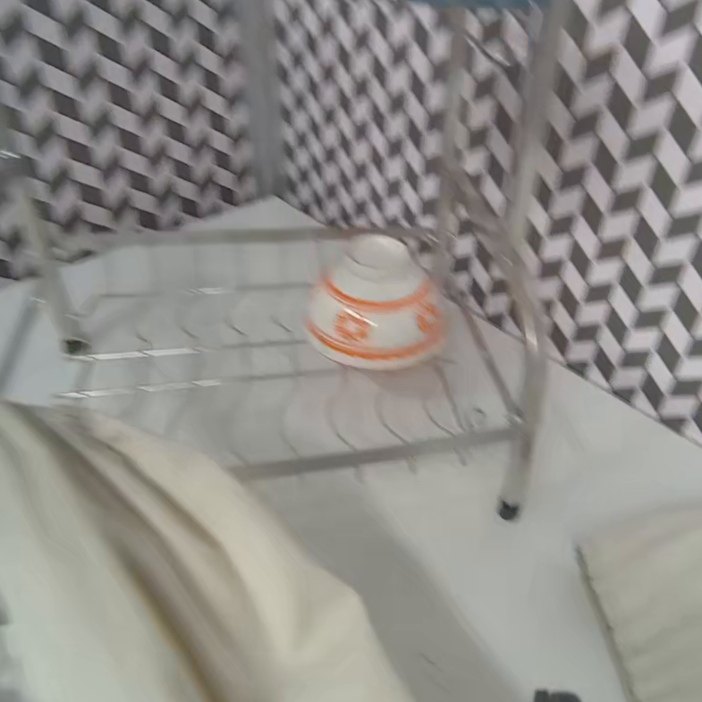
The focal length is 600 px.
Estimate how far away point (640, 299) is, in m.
0.478
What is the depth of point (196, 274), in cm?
63.5
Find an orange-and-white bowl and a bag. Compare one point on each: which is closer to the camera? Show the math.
Orange-and-white bowl: at (376, 316), depth ≈ 45.3 cm
Bag: at (138, 567), depth ≈ 19.5 cm
Depths: 19.5 < 45.3
Closer to the camera: bag
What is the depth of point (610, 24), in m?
0.416
